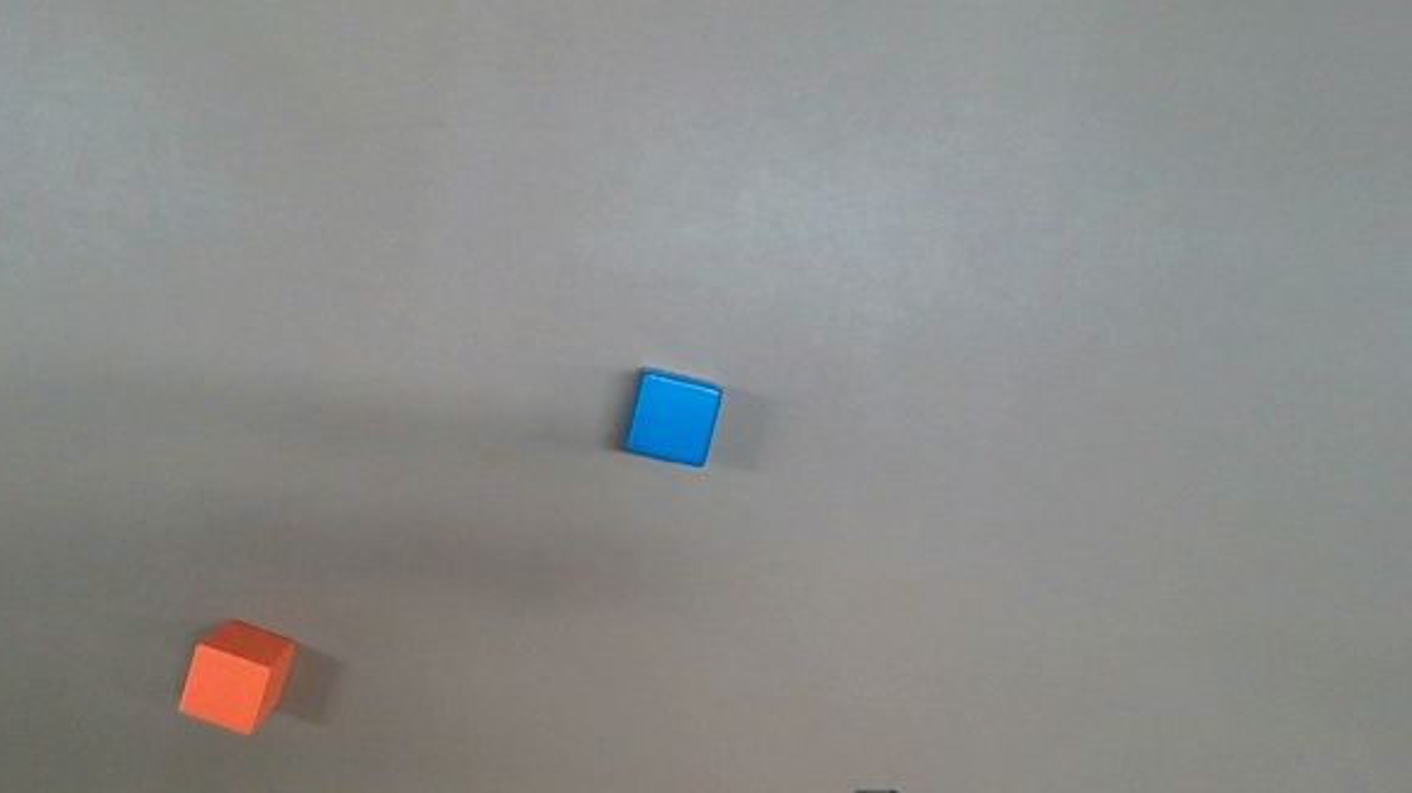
### If every pixel's x is replaced by the image width minus x, which side of the blue block at pixel (x=678, y=407) does the orange-red cube at pixel (x=239, y=667) land on, left or right?
right

### To separate the blue block at pixel (x=678, y=407) from the orange-red cube at pixel (x=239, y=667) by inserting the gripper between them, on which side of the orange-red cube at pixel (x=239, y=667) does it enter in the image, left or right?
right

